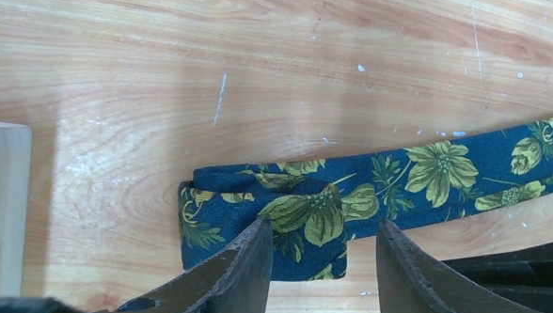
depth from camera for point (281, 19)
About 19.2cm.
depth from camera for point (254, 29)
About 19.0cm.
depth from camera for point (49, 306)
About 3.6cm.
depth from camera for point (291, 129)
About 19.7cm.
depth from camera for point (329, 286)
About 21.0cm.
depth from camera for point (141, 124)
About 18.2cm.
